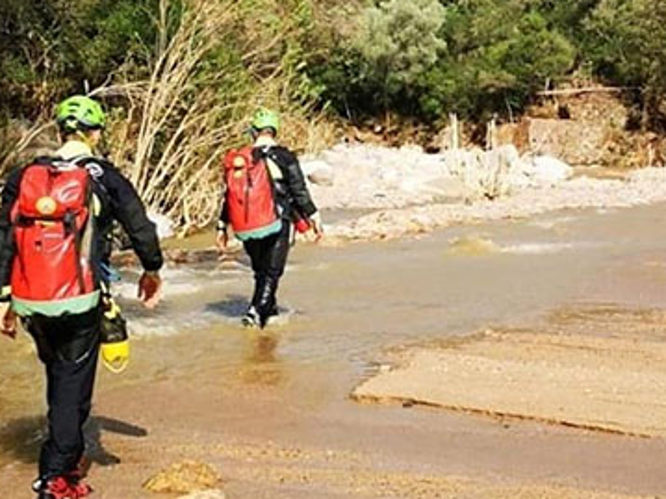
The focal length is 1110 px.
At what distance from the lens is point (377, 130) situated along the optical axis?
4674cm

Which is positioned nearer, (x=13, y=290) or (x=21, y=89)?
(x=13, y=290)

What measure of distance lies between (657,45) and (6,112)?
2798 cm

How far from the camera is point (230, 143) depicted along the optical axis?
1918 cm

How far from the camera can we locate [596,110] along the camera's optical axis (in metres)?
42.0

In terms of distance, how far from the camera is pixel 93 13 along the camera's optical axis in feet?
64.1

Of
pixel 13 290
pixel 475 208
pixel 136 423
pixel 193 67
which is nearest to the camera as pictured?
pixel 13 290

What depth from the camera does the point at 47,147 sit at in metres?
17.8

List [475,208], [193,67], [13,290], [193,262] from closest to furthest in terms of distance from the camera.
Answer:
[13,290]
[193,262]
[193,67]
[475,208]

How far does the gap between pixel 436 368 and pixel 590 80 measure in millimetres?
36733

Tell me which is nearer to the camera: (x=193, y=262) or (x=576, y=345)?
(x=576, y=345)

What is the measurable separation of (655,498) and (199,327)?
5.84m

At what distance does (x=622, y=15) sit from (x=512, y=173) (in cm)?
1644

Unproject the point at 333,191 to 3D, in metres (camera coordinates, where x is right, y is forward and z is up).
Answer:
(0.00, 27.71, 1.43)

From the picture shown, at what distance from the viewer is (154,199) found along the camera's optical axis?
18.5 m

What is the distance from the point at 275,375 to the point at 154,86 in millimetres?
10336

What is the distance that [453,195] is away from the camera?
1049 inches

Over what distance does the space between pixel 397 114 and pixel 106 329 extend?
1636 inches

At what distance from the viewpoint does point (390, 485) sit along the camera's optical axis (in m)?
5.39

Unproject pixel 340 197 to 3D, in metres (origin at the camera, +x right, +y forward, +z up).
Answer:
(0.18, 26.82, 1.25)

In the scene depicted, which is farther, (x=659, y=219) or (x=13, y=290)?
(x=659, y=219)

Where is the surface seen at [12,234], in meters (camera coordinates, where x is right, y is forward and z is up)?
(-1.56, 5.35, 0.07)

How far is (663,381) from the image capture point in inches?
284
